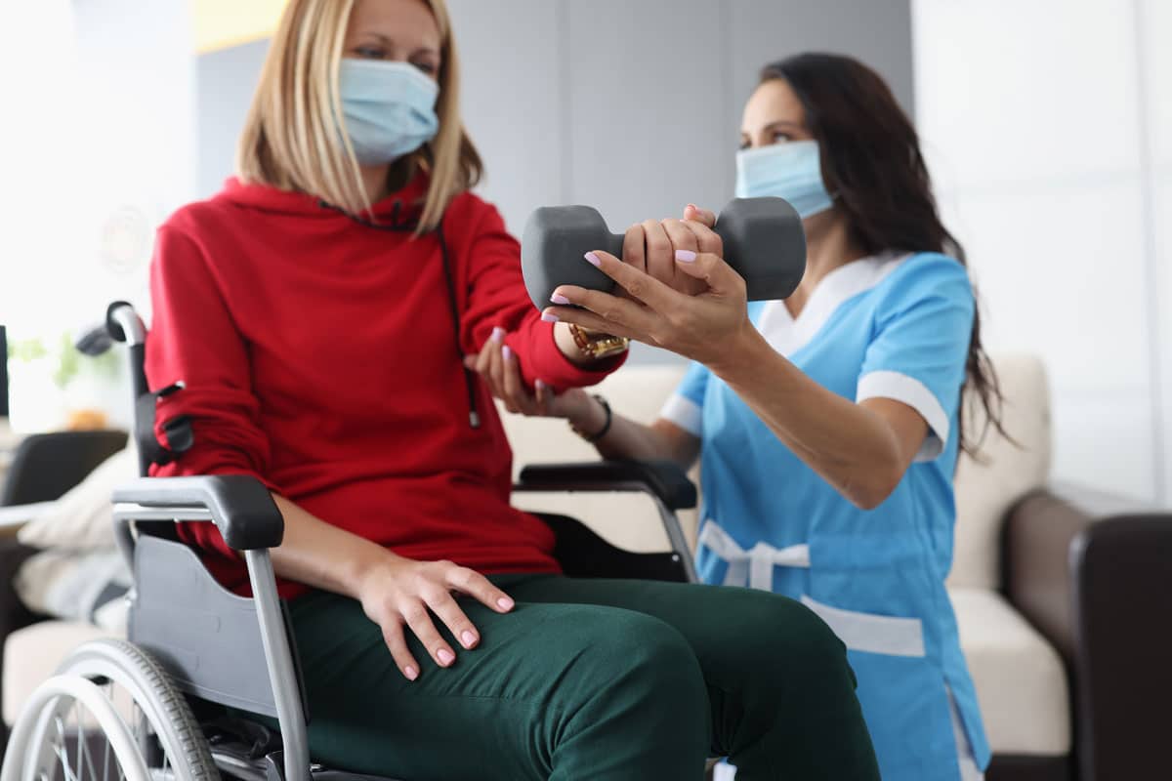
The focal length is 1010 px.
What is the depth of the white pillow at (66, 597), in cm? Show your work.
Opposite edges: (15, 585), (131, 585)
Physical size ≈ 21.0 cm
Size in the image = 131 − 15 = 116 px
Depth = focal length × physical size / size in the image = 1010 × 21.0 / 116 = 182.8 cm
